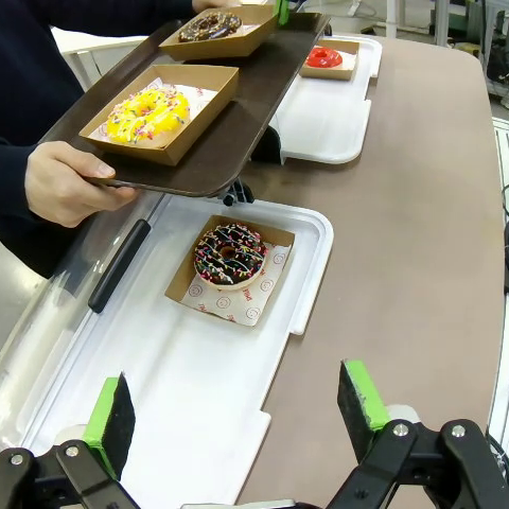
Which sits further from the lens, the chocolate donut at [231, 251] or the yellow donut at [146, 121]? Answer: The chocolate donut.
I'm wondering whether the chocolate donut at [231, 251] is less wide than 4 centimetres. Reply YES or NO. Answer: NO.
